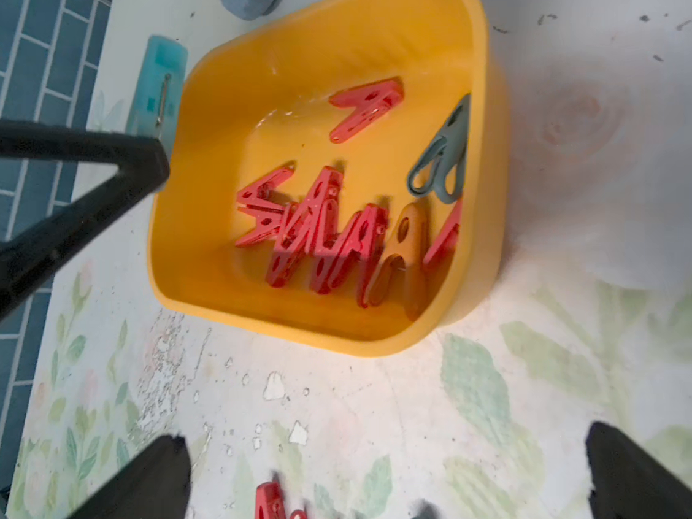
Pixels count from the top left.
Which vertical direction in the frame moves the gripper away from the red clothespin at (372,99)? down
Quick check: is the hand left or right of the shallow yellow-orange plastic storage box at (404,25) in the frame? left
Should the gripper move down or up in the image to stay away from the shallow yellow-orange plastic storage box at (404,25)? down
